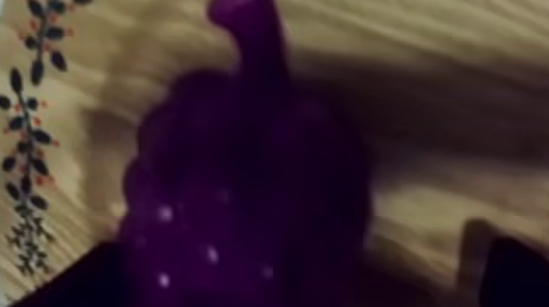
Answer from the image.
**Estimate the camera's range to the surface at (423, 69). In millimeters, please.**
Depth: 161 mm.

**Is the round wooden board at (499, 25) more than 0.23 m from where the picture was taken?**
no

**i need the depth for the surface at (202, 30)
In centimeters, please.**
Depth: 18 cm.

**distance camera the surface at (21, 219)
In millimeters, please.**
Roughly 202 mm.

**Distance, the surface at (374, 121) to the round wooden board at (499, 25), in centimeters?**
It comes to 5 cm.

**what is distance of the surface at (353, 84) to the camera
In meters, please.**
0.17 m.

